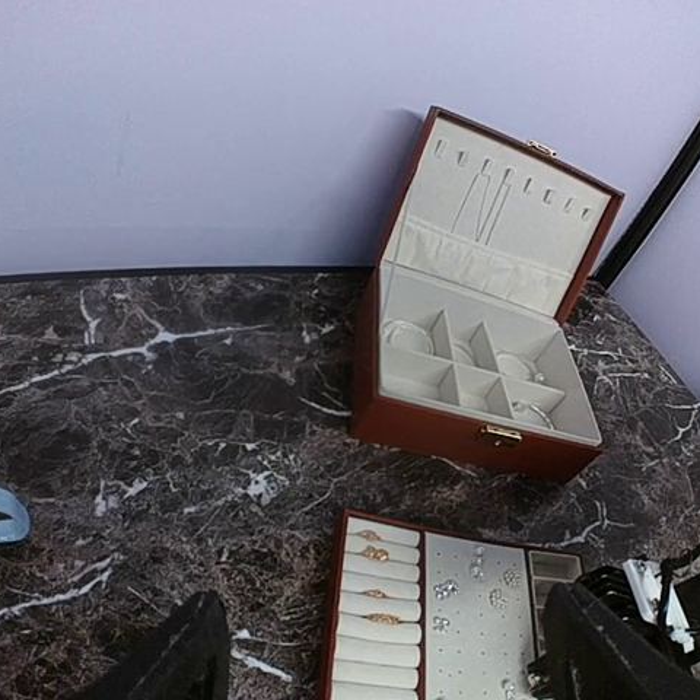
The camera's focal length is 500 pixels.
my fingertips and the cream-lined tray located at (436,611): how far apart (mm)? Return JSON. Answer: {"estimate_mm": 247}
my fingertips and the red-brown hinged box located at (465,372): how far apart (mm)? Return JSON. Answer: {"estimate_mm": 395}
